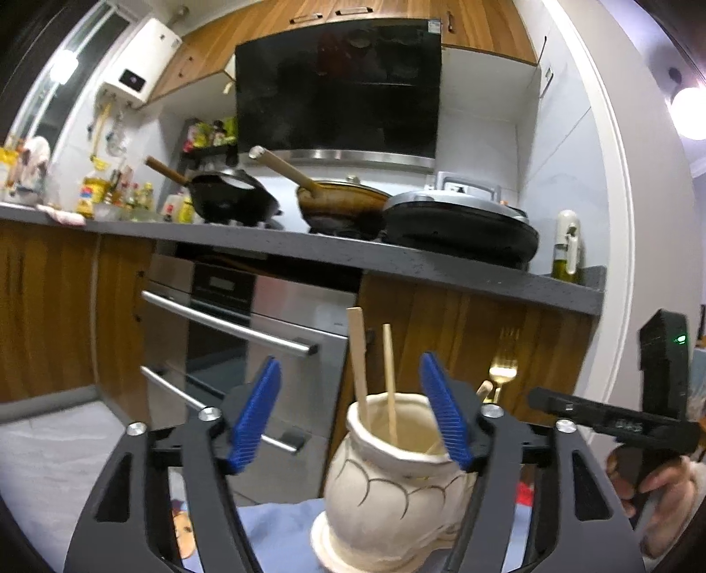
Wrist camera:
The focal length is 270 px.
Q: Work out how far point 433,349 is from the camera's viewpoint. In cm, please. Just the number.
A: 42.7
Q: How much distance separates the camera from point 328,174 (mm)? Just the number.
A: 1068
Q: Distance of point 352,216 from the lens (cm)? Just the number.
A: 67.4
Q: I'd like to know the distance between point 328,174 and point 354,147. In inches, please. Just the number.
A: 6.6
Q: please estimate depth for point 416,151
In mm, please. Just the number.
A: 901
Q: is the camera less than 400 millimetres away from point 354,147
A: no
